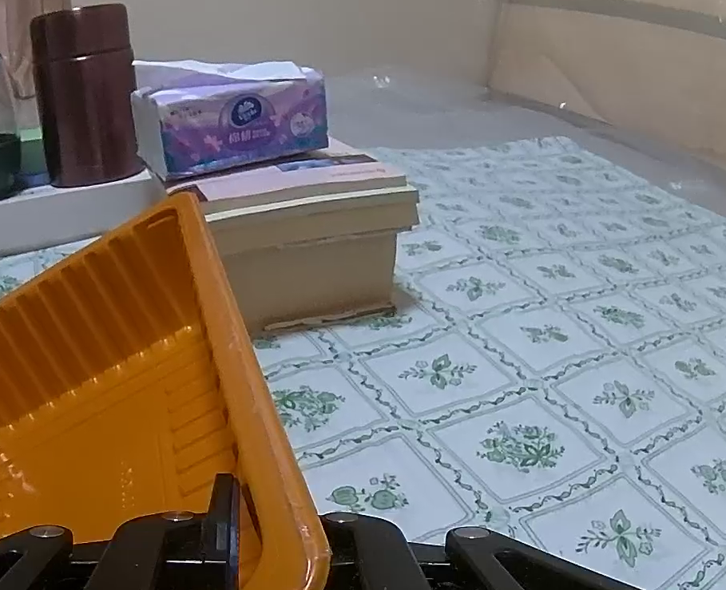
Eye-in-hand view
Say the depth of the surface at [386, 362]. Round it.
About 41cm.
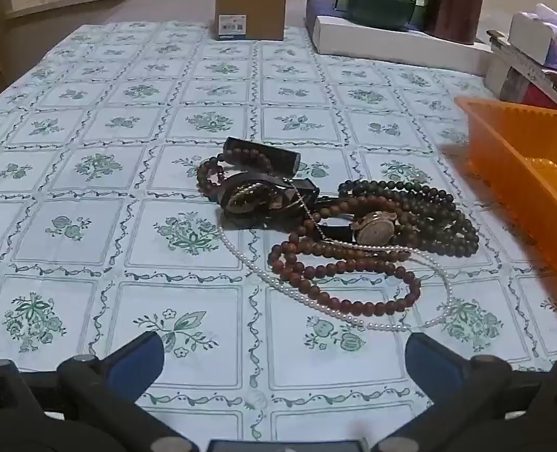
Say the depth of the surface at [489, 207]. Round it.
About 34cm.
